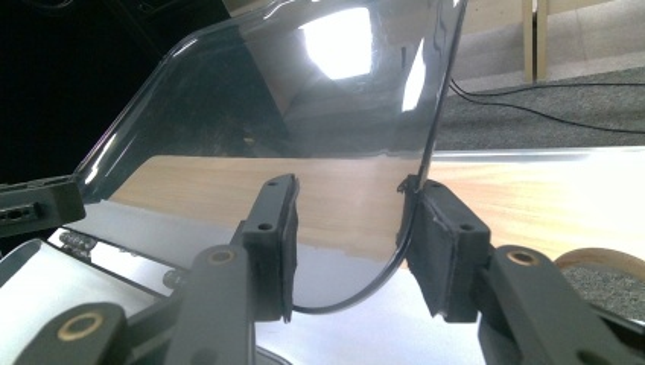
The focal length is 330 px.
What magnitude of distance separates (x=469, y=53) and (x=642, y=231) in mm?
1492

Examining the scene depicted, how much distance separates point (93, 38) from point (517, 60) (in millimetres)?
1545

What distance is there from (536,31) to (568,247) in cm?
116.8

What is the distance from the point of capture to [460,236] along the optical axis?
7.0cm

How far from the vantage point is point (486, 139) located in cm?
110.8

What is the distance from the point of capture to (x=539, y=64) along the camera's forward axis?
113.4cm

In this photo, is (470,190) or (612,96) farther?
(612,96)

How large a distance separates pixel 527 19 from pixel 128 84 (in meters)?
1.364

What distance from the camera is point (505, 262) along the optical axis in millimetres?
66

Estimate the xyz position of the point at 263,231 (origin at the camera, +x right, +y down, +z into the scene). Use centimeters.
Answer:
(-1.3, 1.1, 7.4)

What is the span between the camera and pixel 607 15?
122.8 centimetres

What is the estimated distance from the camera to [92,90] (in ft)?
3.562

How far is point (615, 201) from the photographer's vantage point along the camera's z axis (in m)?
0.186

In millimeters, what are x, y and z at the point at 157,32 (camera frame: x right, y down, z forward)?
(-590, -535, 1178)

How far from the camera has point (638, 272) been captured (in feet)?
0.541

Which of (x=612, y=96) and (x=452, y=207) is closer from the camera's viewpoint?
(x=452, y=207)

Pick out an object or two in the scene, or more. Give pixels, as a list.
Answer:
- lid [305, 99]

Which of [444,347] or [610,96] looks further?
[610,96]
